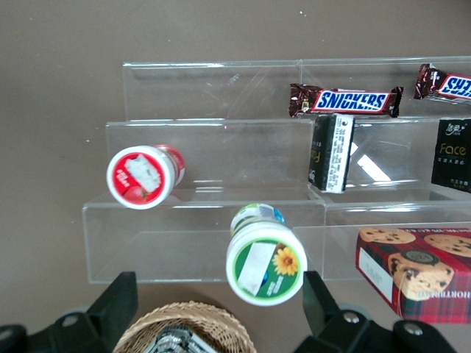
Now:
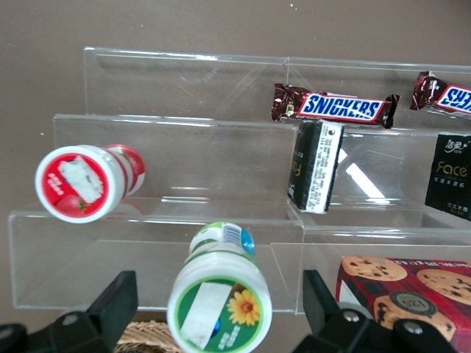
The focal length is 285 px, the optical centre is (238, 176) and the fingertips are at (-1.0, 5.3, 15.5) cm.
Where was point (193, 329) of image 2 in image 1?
[247, 280]
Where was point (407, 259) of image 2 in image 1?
[416, 228]
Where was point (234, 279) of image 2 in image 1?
[277, 239]
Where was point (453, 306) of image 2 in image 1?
[453, 258]
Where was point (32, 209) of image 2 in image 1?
[100, 201]
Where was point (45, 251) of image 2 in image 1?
[111, 236]
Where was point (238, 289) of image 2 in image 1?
[280, 247]
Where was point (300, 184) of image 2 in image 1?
[320, 169]
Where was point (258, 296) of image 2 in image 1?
[296, 252]
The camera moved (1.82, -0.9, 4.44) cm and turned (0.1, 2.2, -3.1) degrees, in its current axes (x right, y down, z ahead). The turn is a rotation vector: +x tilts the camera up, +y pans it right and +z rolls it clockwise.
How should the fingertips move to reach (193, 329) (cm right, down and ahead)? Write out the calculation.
In image 1: (247, 280)
Lens distortion: small
Corrected for the turn = (247, 280) rotated by (-0.1, -2.2, 3.1) degrees = (230, 281)
Shift in y = 281 − 329 = -48 px
Pixels from centre = 281 − 176 = 105 px
Depth = (focal length × move down − pixels from centre × move ahead) ÷ shift = (285 × (-0.9) − 105 × 4.44) ÷ (-48) = (-256.5 − 466.2) ÷ (-48) = -722.7 ÷ (-48) = 15.1 cm
Right of the camera ≈ -2.4 cm
Down from the camera ≈ 8.3 cm
Offset = (right, down, depth) − fingertips = (-2.4, 8.3, 15.1) − (-1.0, 5.3, 15.5) = (-1.4, 3.0, -0.4) cm
Between the fingers? no
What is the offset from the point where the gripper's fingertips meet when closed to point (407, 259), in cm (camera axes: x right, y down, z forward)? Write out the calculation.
In image 1: (416, 228)
Lens distortion: small
Corrected for the turn = (416, 228) rotated by (-0.1, -2.2, 3.1) degrees = (398, 236)
Shift in y = 236 − 259 = -23 px
Pixels from centre = 236 − 176 = 60 px
Depth = (focal length × move down − pixels from centre × move ahead) ÷ shift = (285 × (-0.9) − 60 × 4.44) ÷ (-23) = (-256.5 − 266.4) ÷ (-23) = -522.9 ÷ (-23) = 22.7 cm
Right of the camera ≈ 13.6 cm
Down from the camera ≈ 6.7 cm
Offset = (right, down, depth) − fingertips = (13.6, 6.7, 22.7) − (-1.0, 5.3, 15.5) = (14.6, 1.4, 7.2) cm
Between the fingers? no
